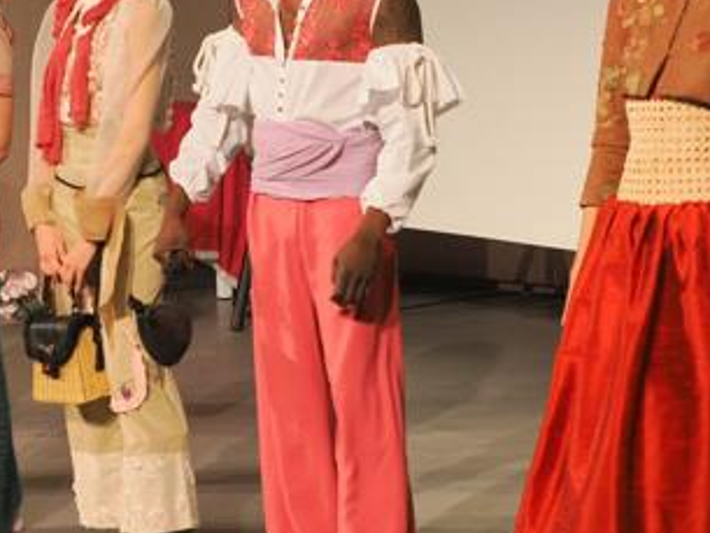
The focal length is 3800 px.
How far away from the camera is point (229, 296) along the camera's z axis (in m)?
12.7

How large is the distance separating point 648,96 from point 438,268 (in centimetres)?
812

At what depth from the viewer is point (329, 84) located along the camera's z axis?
6.27 metres

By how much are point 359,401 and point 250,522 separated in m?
1.72

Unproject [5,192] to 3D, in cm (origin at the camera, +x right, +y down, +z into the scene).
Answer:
(-117, -25, 1272)

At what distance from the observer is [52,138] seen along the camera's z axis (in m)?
7.11

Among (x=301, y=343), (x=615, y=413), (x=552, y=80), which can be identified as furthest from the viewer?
(x=552, y=80)

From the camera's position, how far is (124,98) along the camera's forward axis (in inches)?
274

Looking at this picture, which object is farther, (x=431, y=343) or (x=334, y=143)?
(x=431, y=343)

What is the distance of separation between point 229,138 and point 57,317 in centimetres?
81

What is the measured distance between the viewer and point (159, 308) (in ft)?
22.5

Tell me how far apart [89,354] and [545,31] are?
167 inches

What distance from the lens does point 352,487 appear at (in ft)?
21.0

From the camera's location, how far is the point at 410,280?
531 inches

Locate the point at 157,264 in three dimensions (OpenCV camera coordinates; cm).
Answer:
(-36, 0, 699)

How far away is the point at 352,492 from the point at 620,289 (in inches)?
43.7

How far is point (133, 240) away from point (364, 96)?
0.93 m

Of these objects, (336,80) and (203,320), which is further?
(203,320)

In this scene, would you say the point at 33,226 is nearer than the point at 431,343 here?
Yes

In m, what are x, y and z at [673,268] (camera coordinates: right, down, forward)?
(0.45, 0.00, 5.42)

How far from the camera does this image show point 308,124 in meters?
6.30

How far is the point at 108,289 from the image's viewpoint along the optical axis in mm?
7066

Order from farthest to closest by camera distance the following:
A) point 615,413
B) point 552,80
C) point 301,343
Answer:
point 552,80 > point 301,343 > point 615,413
